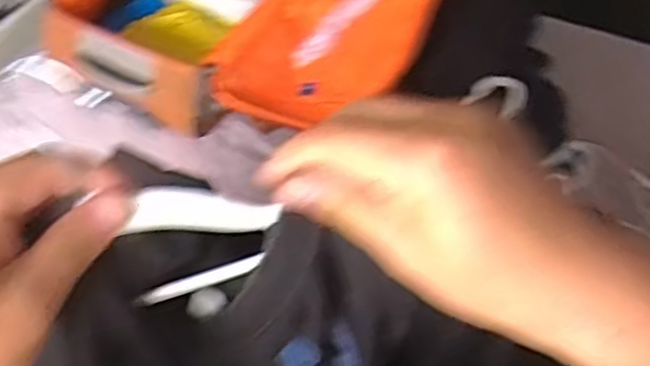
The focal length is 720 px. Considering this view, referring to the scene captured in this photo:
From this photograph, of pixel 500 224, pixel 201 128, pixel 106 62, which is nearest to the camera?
pixel 500 224

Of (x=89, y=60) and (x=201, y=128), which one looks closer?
(x=89, y=60)

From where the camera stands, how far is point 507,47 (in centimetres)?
139.9

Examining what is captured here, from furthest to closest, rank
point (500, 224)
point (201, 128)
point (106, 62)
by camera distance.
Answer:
1. point (201, 128)
2. point (106, 62)
3. point (500, 224)

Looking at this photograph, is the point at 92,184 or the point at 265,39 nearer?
the point at 92,184

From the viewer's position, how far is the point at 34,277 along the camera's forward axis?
275 mm

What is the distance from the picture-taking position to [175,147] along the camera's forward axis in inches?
52.64

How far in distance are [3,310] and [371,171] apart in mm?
154

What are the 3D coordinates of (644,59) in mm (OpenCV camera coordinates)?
(680, -267, 1630)

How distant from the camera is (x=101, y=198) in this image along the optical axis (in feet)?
0.998

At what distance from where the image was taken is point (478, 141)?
0.285m

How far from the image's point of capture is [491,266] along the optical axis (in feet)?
0.967

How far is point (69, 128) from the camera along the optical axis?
1.341m

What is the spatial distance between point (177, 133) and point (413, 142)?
3.628 feet

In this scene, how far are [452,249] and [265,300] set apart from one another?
10.7cm

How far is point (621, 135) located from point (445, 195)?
1.571 m

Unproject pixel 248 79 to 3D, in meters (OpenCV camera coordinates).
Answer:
(-0.146, -0.195, 1.341)

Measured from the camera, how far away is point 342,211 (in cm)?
31.0

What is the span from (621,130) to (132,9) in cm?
113.5

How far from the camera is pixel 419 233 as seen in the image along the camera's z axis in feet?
0.975

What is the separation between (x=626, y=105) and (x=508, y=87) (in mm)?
707

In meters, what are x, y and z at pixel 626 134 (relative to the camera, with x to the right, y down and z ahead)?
(0.673, -0.113, 1.715)
